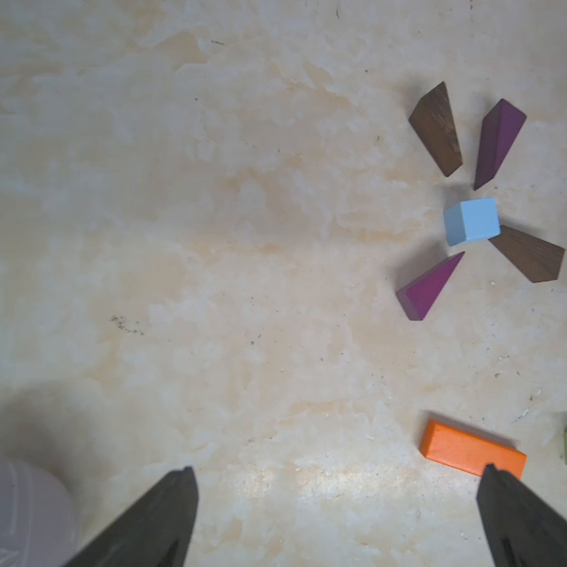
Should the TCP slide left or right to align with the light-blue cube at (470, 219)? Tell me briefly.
Relative to the gripper, the light-blue cube at (470, 219) is on the right.
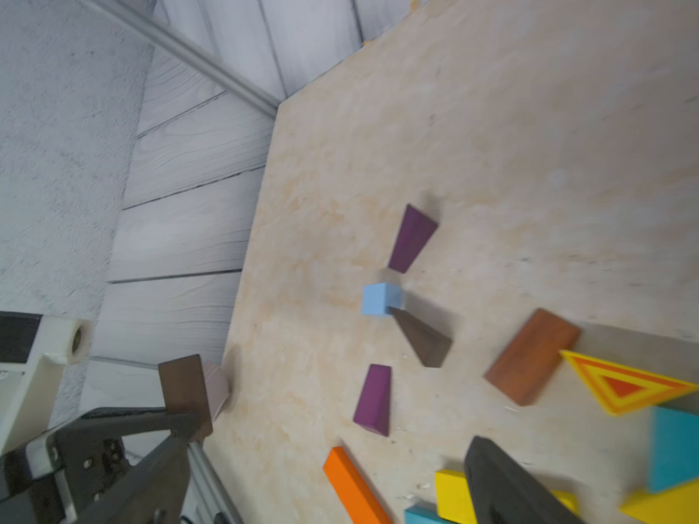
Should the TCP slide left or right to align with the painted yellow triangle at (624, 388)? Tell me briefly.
Relative to the gripper, the painted yellow triangle at (624, 388) is on the right.
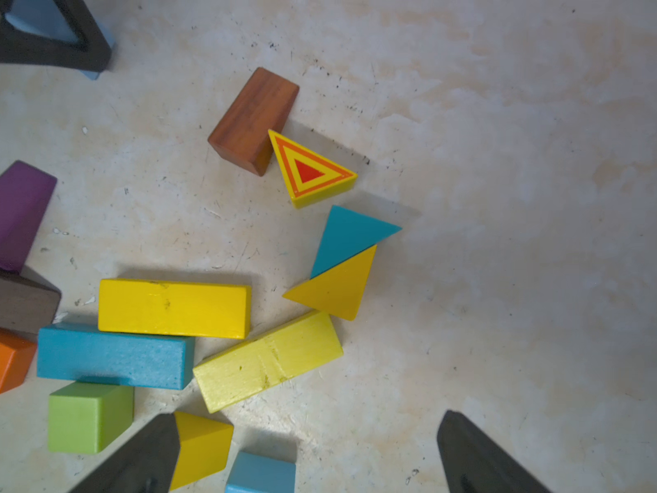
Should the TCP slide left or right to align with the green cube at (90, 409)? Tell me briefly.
Relative to the gripper, the green cube at (90, 409) is on the left.
